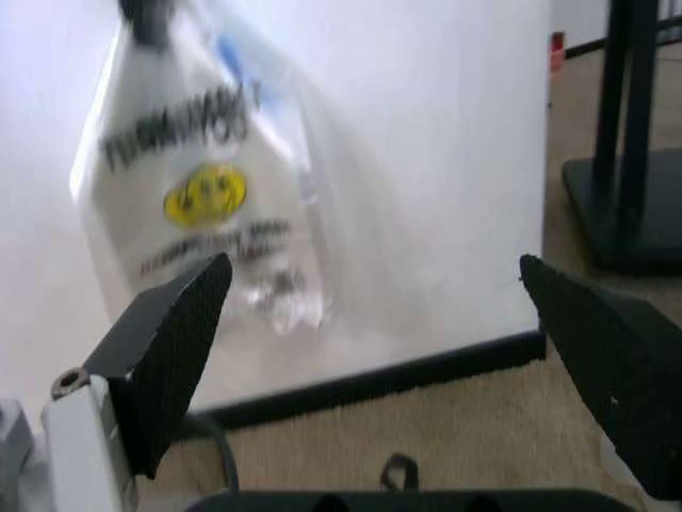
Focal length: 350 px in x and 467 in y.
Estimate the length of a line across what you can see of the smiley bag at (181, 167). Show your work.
Actual size: about 29.7 cm
Edges: (71, 177), (308, 157)
Apparent size = sqrt((308 - 71)^2 + (177 - 157)^2) = 238 px
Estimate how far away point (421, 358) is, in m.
0.634
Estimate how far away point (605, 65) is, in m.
0.826
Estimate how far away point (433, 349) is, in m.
0.628
